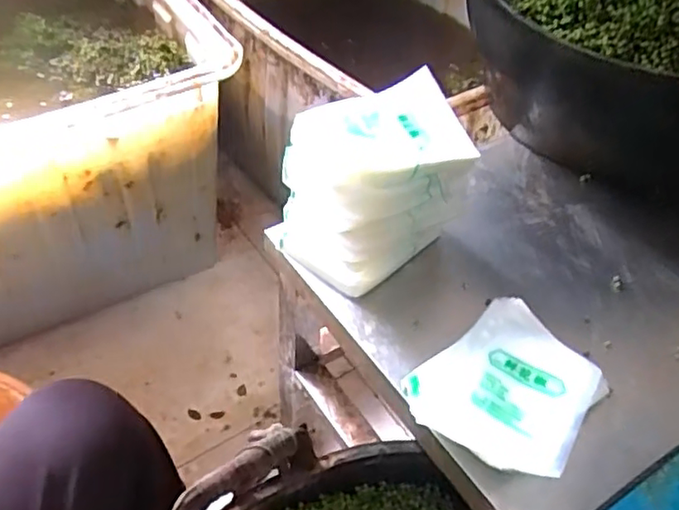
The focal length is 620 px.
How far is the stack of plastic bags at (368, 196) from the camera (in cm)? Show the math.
Opposite edges: (279, 245), (468, 135)
True span: about 21.0 cm
Span in the image = sqrt((468 - 279)^2 + (245 - 135)^2) = 219 px
Distance = focal length * true span / span in the image = 620 * 21.0 / 219 = 59.5 cm
